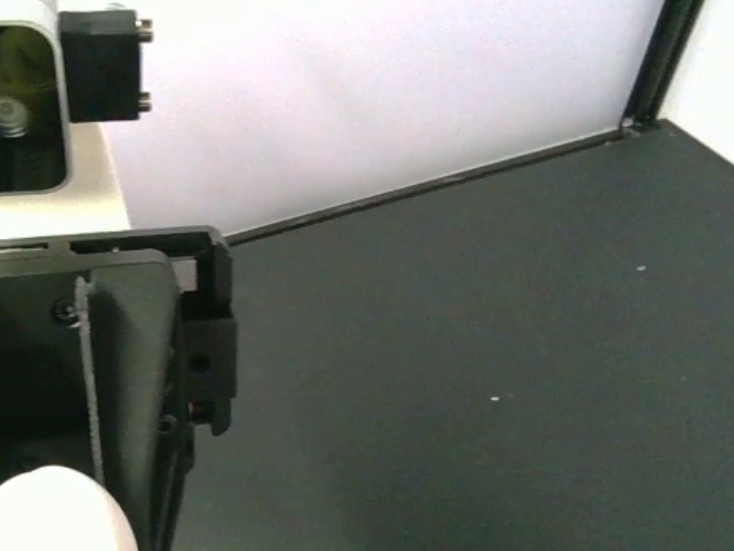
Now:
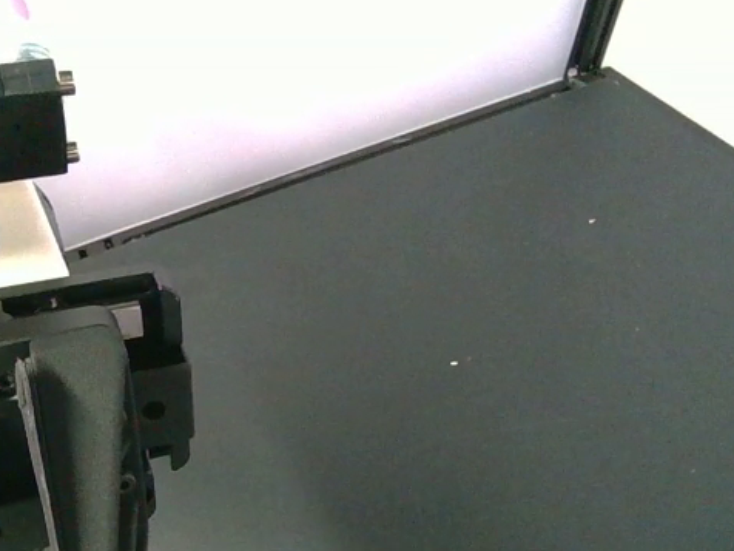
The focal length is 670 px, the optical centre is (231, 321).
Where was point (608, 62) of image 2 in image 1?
[664, 113]
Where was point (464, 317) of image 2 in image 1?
[508, 353]
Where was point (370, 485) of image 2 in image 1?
[405, 511]
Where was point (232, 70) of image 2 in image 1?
[292, 101]
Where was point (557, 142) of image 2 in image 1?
[609, 189]
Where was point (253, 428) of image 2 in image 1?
[292, 447]
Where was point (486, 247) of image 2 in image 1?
[533, 287]
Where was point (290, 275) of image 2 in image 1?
[336, 302]
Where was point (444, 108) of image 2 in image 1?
[497, 150]
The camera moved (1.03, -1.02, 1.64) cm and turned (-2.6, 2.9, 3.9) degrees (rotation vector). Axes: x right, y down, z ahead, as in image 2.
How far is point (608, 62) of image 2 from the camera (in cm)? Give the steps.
Match in image 1: (664, 113)
Lens distortion: small
Without the rotation = (664, 113) rotated by (2.6, -2.9, -3.9) degrees = (608, 58)
Parallax in y = 58 − 62 = -4 px, too small to triangulate
Depth ≈ 82.1 cm
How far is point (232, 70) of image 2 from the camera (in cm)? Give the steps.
Match in image 1: (292, 101)
Lens distortion: small
Without the rotation = (292, 101) rotated by (2.6, -2.9, -3.9) degrees = (242, 65)
Parallax in x = 242 − 232 = 10 px
Pixels from centre = 242 − 231 = 11 px
Depth = (focal length × move right − pixels from centre × move ahead) / parallax = (670 × 1.03 − 11 × 1.64) / 10 = (690.1 − 18.04) / 10 = 672.06 / 10 = 67.2 cm
